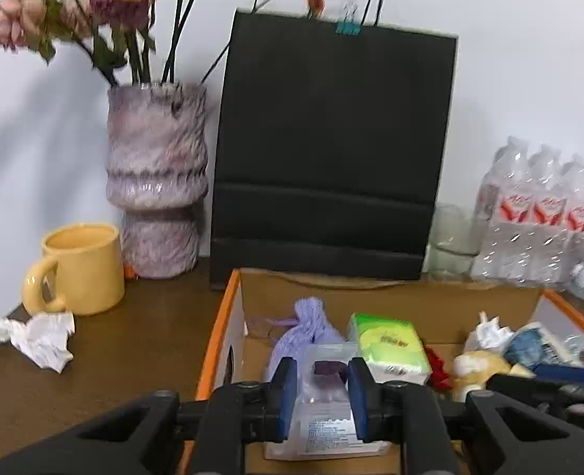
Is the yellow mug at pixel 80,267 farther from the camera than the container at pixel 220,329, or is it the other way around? The yellow mug.
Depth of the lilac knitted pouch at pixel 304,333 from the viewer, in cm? Roughly 29.9 cm.
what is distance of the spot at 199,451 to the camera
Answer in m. Roughly 0.067 m.
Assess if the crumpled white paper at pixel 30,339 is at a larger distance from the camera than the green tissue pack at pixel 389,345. Yes.
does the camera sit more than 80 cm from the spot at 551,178 No.
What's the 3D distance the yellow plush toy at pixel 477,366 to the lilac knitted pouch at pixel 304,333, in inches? Roughly 5.4 in.
